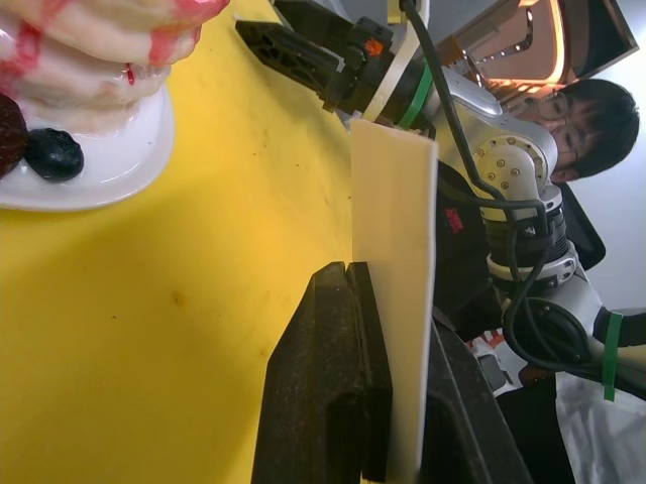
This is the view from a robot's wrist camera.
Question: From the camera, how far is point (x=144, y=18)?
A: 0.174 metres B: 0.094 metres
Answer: B: 0.094 metres

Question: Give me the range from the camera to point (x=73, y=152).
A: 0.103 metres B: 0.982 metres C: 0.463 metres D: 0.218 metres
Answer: A: 0.103 metres

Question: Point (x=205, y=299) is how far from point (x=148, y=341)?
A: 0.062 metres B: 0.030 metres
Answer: B: 0.030 metres

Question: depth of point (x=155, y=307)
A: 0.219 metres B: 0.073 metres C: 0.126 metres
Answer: C: 0.126 metres

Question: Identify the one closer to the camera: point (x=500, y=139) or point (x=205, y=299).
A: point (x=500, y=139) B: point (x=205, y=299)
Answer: B: point (x=205, y=299)

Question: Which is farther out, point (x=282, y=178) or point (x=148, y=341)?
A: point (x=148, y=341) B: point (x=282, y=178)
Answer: B: point (x=282, y=178)

